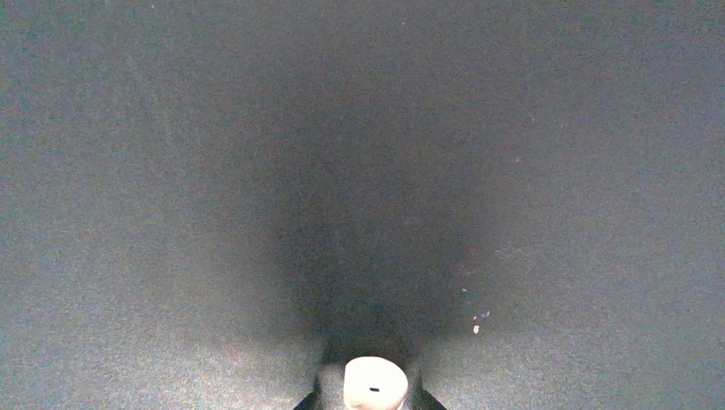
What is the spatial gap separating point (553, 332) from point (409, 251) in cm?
5.1

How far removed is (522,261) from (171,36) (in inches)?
4.55

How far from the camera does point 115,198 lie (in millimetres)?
101

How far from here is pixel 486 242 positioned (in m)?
0.107

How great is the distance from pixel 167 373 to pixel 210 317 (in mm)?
22

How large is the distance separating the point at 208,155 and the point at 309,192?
0.029 meters

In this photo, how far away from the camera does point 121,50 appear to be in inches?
3.82

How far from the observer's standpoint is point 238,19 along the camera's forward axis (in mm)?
97

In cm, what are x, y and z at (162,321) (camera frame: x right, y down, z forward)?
(-5.6, 3.3, 10.5)

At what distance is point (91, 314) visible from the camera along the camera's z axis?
0.104m

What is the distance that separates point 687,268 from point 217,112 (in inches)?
5.68

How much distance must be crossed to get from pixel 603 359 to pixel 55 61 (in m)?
0.177

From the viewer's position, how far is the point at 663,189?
0.107 m

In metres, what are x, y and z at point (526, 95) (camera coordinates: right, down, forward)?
(0.047, -0.031, 0.102)

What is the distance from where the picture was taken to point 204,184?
102mm

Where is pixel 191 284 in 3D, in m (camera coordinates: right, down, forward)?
(-0.047, 0.022, 0.104)

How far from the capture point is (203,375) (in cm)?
10.8

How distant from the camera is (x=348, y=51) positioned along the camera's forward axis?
3.91 inches
